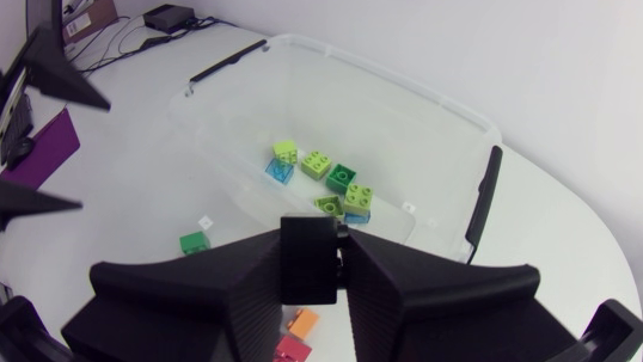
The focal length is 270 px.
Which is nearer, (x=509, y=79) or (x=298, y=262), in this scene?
(x=298, y=262)

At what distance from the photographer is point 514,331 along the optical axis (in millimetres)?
37

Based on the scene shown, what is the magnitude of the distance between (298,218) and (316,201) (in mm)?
261

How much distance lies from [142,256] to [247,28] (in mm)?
699

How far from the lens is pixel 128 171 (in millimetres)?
383

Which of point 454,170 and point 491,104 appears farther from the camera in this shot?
point 491,104

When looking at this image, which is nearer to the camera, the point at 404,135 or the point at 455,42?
the point at 404,135

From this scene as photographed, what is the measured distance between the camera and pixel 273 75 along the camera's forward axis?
1.055 feet

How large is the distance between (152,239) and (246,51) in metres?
0.279

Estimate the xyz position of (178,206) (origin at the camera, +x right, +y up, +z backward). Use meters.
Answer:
(-0.207, -0.039, -0.356)

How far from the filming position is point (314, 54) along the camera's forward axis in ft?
0.979

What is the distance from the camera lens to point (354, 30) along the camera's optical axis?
528mm

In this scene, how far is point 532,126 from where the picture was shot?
0.412m

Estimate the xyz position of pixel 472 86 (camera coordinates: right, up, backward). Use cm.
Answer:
(29.9, 18.0, -45.2)

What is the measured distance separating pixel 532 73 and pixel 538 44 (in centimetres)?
5.7

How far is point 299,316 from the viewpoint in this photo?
25.6 centimetres

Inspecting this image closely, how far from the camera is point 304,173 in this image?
1.310 ft
